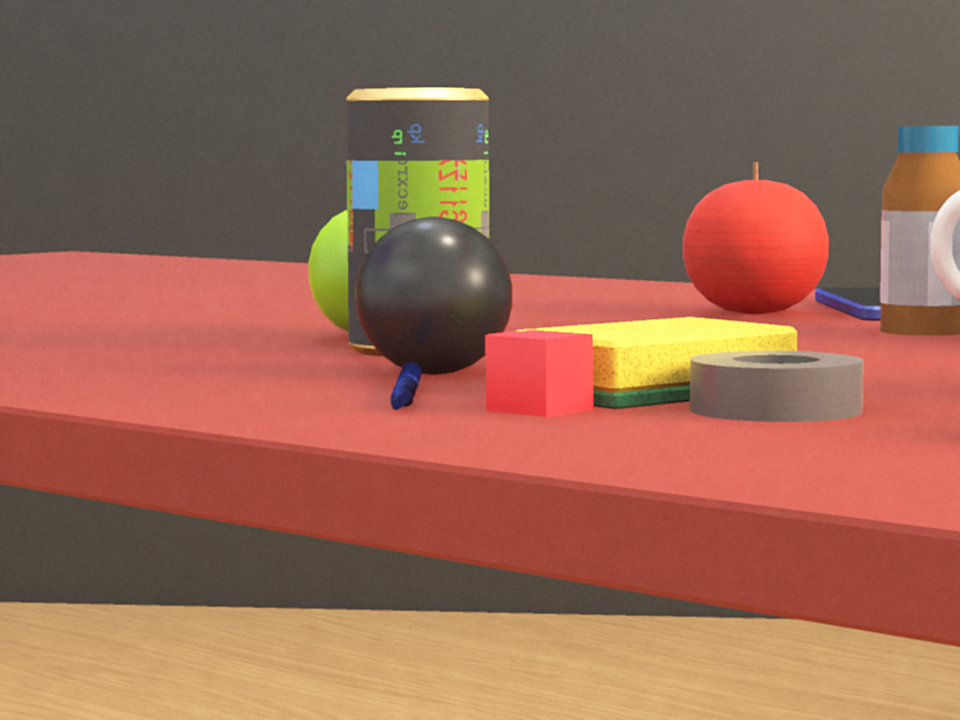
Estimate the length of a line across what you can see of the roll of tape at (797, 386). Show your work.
Actual span ≈ 6.1 cm
Endpoints: (690, 386), (862, 386)
Span in pixels = 862 - 690 = 172 px
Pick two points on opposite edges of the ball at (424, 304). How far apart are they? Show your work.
Actual span ≈ 6.5 cm
Endpoints: (385, 356), (481, 233)
Span in pixels = √((481 - 385)² + (356 - 233)²) = 156 px
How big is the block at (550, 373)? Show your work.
Actual span ≈ 3.9 cm
Endpoints: (486, 373), (592, 373)
Span in pixels = 592 - 486 = 106 px
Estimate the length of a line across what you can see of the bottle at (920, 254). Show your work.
Actual span ≈ 10.4 cm
Endpoints: (920, 126), (920, 334)
Span in pixels = 334 - 126 = 208 px
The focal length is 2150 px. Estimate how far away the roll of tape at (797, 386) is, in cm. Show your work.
Depth = focal length × actual span / span in pixels = 2150 × 6.1 / 172 = 76.2 cm
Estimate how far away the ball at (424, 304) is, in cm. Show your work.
Depth = focal length × actual span / span in pixels = 2150 × 6.5 / 156 = 89.6 cm
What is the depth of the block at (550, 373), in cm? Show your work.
Depth = focal length × actual span / span in pixels = 2150 × 3.9 / 106 = 79.1 cm
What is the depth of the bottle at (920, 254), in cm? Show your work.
Depth = focal length × actual span / span in pixels = 2150 × 10.4 / 208 = 107.5 cm
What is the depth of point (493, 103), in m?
3.72
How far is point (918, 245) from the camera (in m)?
1.08
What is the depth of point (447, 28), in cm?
371.3
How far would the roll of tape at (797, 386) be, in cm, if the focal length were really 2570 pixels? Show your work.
Depth = focal length × actual span / span in pixels = 2570 × 6.1 / 172 = 91.1 cm
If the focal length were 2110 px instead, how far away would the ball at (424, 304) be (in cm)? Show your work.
Depth = focal length × actual span / span in pixels = 2110 × 6.5 / 156 = 87.9 cm
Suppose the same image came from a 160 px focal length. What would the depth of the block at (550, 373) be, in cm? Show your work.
Depth = focal length × actual span / span in pixels = 160 × 3.9 / 106 = 5.9 cm
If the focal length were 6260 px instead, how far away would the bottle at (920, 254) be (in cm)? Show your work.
Depth = focal length × actual span / span in pixels = 6260 × 10.4 / 208 = 313.0 cm
